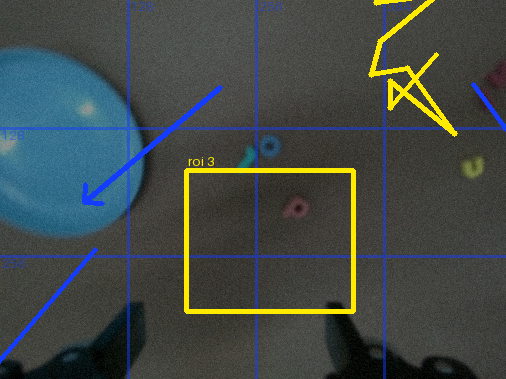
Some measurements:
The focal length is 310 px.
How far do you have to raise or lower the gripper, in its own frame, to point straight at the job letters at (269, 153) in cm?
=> up: 9.1 centimeters
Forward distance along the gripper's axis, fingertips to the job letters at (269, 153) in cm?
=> 20.4 centimeters
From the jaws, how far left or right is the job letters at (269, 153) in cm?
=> right: 2.7 centimeters
